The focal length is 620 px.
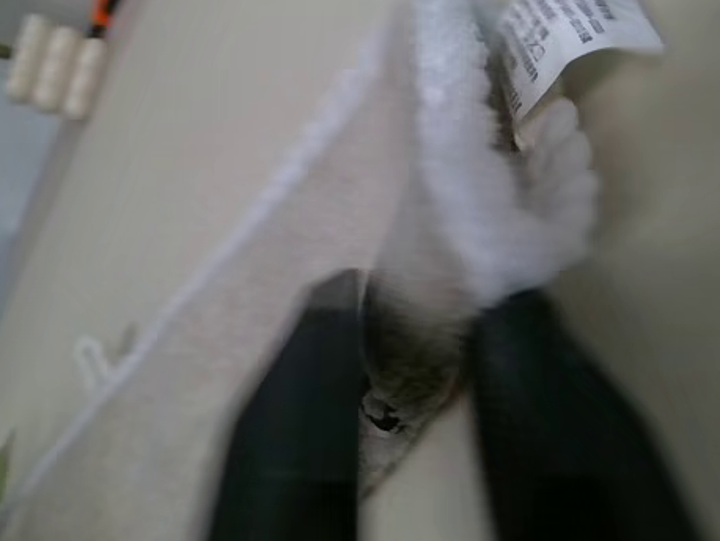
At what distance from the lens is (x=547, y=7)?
0.10m

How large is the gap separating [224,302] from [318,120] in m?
0.06

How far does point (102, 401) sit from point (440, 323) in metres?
0.20

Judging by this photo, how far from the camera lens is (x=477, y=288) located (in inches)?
2.90

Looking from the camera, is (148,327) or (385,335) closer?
(385,335)

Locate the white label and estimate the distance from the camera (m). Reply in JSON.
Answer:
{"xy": [563, 27], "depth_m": 0.093}

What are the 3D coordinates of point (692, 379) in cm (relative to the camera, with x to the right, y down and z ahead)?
(4.2, 1.4, 7.9)

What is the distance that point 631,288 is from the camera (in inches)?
3.30

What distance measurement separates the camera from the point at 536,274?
0.08 metres

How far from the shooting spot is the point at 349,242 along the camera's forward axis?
133 mm

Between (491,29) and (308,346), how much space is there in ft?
0.23

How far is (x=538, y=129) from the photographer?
0.313 ft

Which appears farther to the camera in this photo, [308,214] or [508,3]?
[308,214]

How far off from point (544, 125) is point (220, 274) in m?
0.11

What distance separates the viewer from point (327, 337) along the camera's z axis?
7.1 cm

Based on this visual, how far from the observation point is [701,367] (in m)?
0.08

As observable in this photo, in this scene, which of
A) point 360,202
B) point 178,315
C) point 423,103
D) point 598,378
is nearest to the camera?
point 598,378

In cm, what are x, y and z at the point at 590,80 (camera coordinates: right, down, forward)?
(3.6, -2.9, 9.5)
